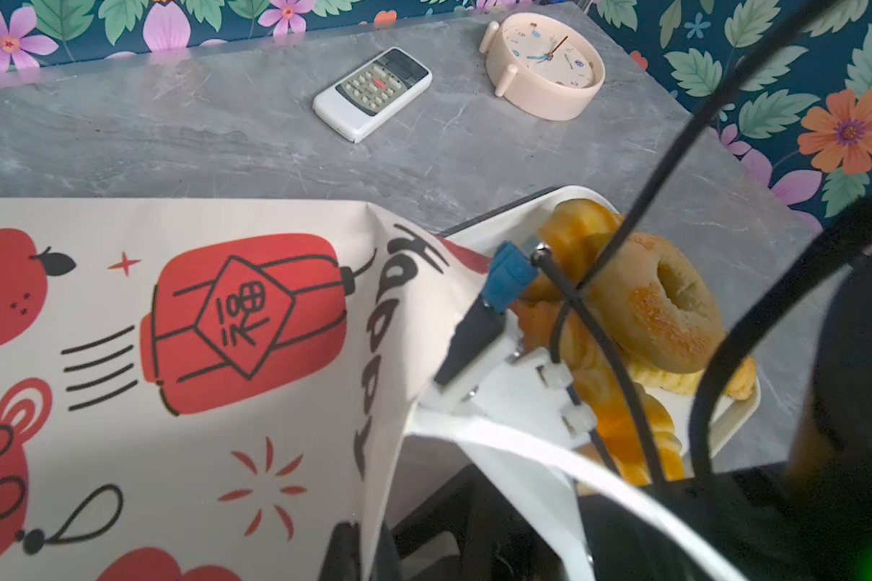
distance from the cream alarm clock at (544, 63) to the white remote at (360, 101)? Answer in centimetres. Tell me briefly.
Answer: About 22.3 cm, straight-line.
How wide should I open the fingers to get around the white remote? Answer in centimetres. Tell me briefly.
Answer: Approximately 5.6 cm.
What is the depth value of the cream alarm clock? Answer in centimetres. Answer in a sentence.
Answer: It's about 51.6 cm away.
